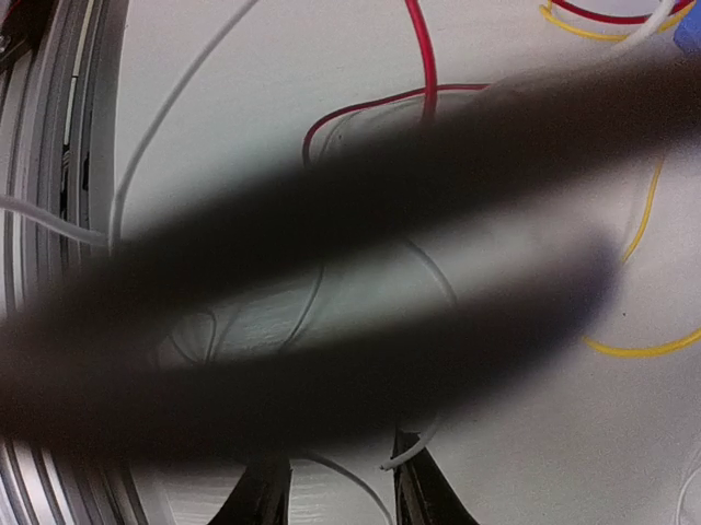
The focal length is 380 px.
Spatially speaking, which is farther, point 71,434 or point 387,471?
point 71,434

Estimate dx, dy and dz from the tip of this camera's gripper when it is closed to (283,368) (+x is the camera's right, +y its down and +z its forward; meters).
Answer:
(-0.020, -0.015, 0.034)

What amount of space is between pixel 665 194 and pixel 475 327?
0.10m

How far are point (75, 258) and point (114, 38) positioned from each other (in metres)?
0.13

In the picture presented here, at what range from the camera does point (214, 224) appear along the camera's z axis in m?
0.14

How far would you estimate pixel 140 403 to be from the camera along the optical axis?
0.14 m

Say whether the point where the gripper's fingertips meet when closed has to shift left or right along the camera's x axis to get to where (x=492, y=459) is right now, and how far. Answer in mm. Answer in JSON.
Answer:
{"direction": "right", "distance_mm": 52}

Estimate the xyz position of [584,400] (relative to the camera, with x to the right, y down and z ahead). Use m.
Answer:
(0.085, 0.049, 0.108)

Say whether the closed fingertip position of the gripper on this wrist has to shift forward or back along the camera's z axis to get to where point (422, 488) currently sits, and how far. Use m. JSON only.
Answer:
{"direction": "back", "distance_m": 0.027}

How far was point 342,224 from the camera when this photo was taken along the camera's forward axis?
129mm

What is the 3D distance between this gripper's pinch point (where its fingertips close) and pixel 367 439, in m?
0.03

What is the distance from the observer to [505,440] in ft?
0.37

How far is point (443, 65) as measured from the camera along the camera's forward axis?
0.13 meters

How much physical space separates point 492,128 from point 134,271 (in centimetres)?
15.3

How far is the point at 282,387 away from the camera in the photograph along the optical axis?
126mm

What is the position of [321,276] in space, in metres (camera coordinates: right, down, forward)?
(-0.007, 0.004, 0.129)

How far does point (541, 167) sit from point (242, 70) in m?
0.13

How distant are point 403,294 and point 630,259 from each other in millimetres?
87

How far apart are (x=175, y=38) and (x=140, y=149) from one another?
0.207 ft

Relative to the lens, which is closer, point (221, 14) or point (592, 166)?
point (592, 166)

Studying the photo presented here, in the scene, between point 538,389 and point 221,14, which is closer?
point 538,389

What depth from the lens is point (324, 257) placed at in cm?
12.9

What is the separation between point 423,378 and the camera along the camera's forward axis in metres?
0.12

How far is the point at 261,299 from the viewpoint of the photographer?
0.430ft

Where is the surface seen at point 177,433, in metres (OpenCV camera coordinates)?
(-0.066, 0.068, 0.130)
